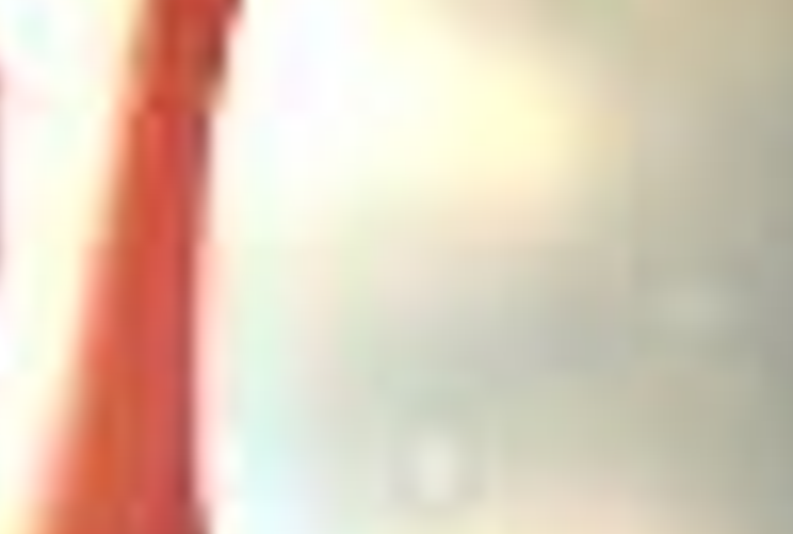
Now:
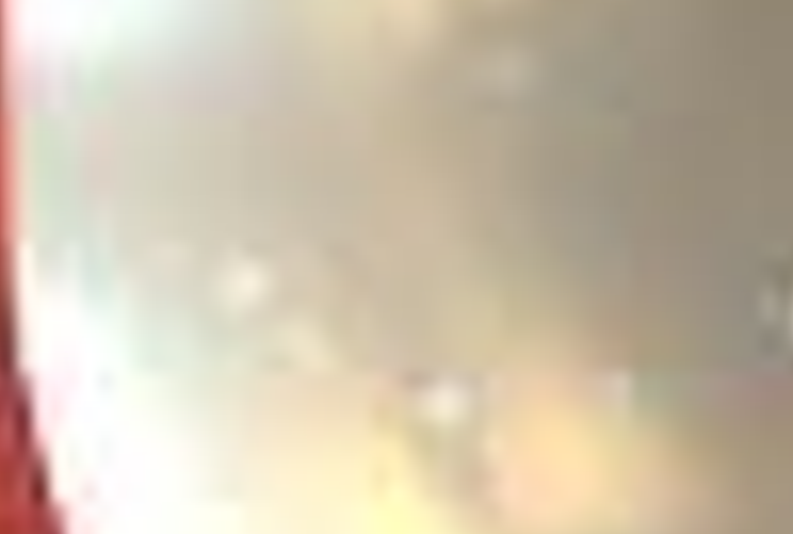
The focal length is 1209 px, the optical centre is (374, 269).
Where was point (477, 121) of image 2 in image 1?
[659, 347]
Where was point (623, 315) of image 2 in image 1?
[778, 527]
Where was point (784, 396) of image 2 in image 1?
out of view
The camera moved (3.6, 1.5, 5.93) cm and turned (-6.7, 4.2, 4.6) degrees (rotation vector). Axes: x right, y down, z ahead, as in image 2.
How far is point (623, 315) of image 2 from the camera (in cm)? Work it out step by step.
In image 1: (778, 527)
Lens distortion: too large to triangulate
Estimated depth ≈ 30.3 cm
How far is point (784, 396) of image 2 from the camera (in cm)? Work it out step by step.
In image 1: out of view, so can't triangulate
Estimated depth ≈ 26.7 cm
